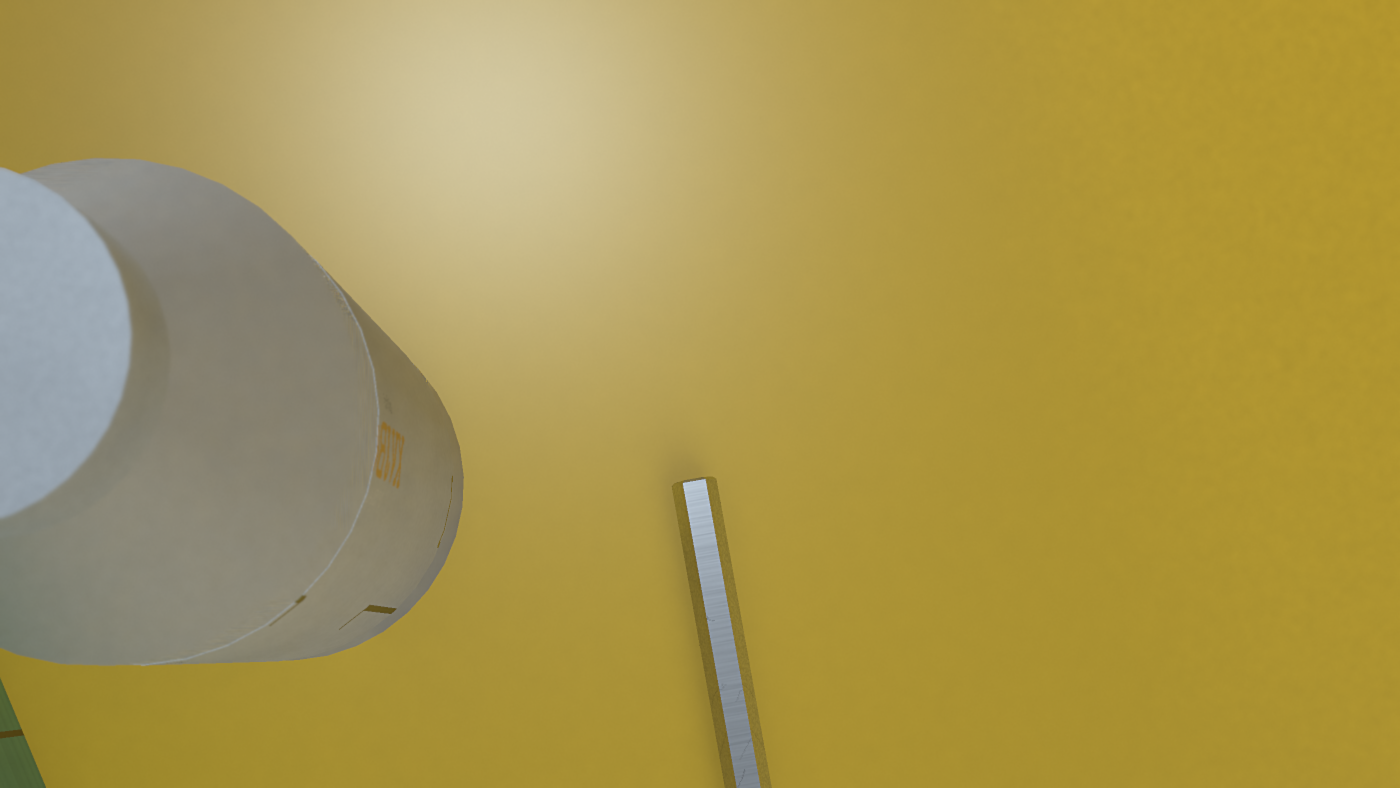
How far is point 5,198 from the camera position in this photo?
0.560ft

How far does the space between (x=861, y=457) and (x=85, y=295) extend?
16.8cm

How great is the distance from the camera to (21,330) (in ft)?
0.56

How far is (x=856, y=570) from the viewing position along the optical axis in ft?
1.04

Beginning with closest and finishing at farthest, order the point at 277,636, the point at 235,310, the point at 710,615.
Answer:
the point at 235,310 → the point at 277,636 → the point at 710,615

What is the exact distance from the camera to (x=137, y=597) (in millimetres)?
201

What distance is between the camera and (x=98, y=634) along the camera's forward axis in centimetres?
20.5

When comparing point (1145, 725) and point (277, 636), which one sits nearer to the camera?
point (277, 636)

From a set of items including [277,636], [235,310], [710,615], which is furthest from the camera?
[710,615]

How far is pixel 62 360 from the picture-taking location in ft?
0.56

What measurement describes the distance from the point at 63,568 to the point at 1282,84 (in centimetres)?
21.0

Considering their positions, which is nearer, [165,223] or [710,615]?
[165,223]

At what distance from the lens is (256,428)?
0.654 ft

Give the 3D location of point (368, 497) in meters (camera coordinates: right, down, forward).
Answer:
(-0.036, 0.011, 0.230)

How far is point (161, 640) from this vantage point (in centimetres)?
20.9

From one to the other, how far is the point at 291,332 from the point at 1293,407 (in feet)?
0.57

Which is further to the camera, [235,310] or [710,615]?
[710,615]

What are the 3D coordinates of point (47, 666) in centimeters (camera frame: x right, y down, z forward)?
(-9.8, 4.1, 31.5)

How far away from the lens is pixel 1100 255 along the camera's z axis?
32.3cm

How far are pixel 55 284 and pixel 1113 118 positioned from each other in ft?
0.65

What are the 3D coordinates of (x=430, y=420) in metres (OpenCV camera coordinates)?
(-0.036, 0.004, 0.281)

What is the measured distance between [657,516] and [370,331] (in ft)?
0.28
